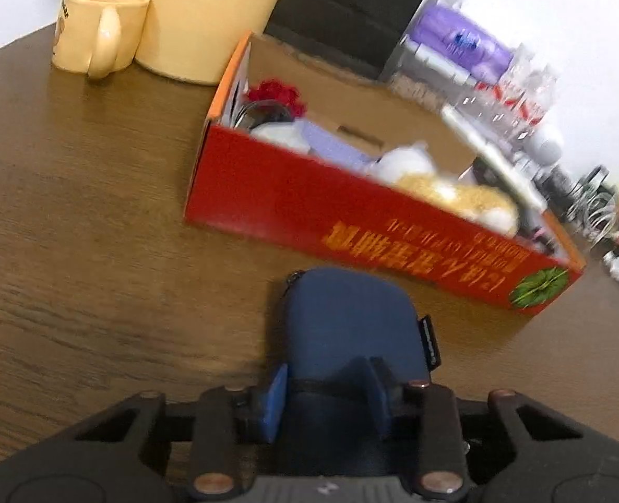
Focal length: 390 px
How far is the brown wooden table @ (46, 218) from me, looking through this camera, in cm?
Looks like 18.7 cm.
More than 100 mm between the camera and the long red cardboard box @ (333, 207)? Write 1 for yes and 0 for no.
1
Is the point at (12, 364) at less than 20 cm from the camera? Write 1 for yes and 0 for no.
1
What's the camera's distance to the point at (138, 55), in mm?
Estimated at 357 mm.
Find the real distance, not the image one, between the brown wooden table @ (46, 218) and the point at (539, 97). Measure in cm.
Roughly 72.3 cm in a straight line.
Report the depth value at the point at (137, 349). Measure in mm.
Close to 162 mm.
